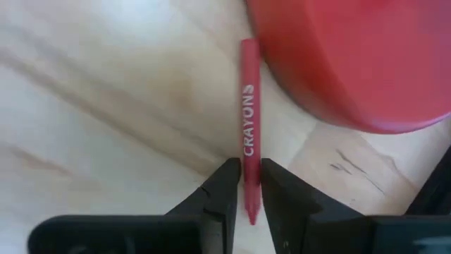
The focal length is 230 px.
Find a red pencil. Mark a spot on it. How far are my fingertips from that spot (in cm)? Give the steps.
Where the fingertips would meet: pixel (248, 168), depth ≈ 10.9 cm
Red pencil: pixel (249, 44), depth ≈ 8.9 cm
Ahead = object depth - fingertip depth = 8.9 - 10.9 = -2.0 cm
Right of the fingertips ≈ -0.1 cm
Down from the fingertips ≈ -5.1 cm
Distance = √(ahead² + right² + down²) = √((-2.0)² + (-0.1)² + (-5.1)²) = 5.5 cm
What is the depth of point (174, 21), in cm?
8.2
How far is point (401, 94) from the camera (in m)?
0.091
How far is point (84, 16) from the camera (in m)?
0.074
